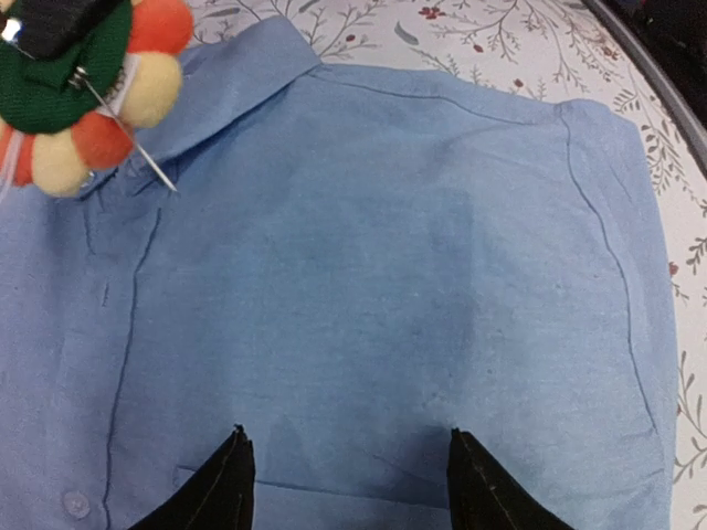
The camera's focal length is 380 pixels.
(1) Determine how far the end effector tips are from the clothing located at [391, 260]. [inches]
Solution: 2.5
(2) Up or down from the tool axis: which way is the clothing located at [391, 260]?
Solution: up
